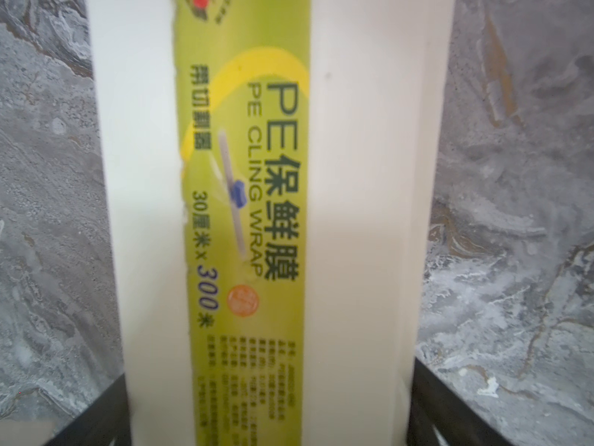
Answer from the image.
the yellow-green label seen at [245, 194] or pixel [455, 185] in front:
The yellow-green label seen at [245, 194].
pixel [1, 71] observed depth:
14.8 centimetres.
farther object (pixel [476, 315] | pixel [471, 42]):
Pixel [476, 315].
spatial distance the yellow-green label seen at [245, 194] to pixel [283, 45]:
3.1 centimetres.
distance from camera to pixel [283, 45]:
5.3 centimetres.
sensor-to-pixel [75, 108] distance:
15.0 centimetres.
camera depth of pixel [65, 327]:
17.8 centimetres.
